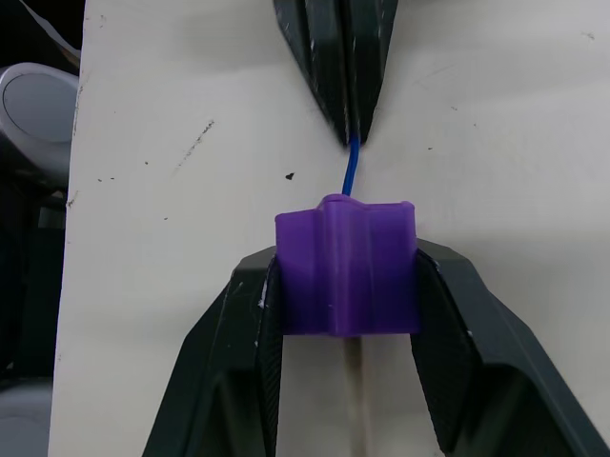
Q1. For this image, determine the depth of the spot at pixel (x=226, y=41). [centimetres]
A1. Looks like 13.0 centimetres.

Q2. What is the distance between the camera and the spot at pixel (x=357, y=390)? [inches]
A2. It's 3.4 inches away.

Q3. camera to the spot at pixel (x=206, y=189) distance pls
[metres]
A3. That's 0.114 metres.

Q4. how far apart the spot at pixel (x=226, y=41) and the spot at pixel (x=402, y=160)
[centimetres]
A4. Somewhere around 7.5 centimetres.

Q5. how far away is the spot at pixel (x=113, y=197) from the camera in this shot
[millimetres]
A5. Maybe 116 millimetres.

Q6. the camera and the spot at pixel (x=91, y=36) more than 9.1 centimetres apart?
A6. Yep

